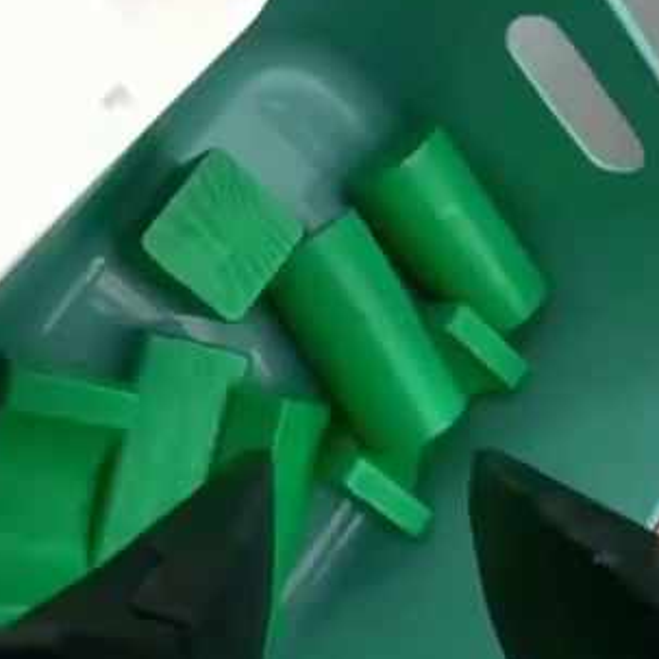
Which side should I shove the green block at 220,238 from, right or left, so it slides out of the frame across the more distant side edge?
left
Rotating the image by a full turn, which half holds the green block at 220,238, right or left?
left
